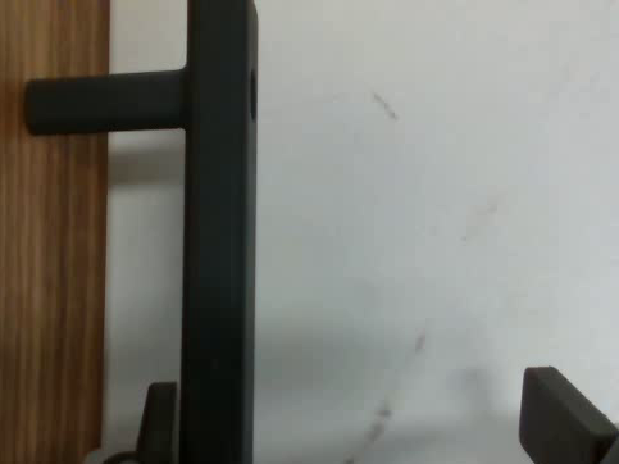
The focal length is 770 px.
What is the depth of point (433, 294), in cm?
22.1
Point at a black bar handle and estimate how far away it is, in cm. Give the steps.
Location: (139, 101)
Opposite edges: (103, 76), (107, 131)
Span in the image = √((107 − 103)² + (131 − 76)²) = 55 px
Physical span ≈ 1.3 cm
Depth = focal length × physical span / span in the image = 770 × 1.3 / 55 = 18.2 cm
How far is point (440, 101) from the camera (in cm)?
22.6
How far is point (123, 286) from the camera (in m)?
0.242
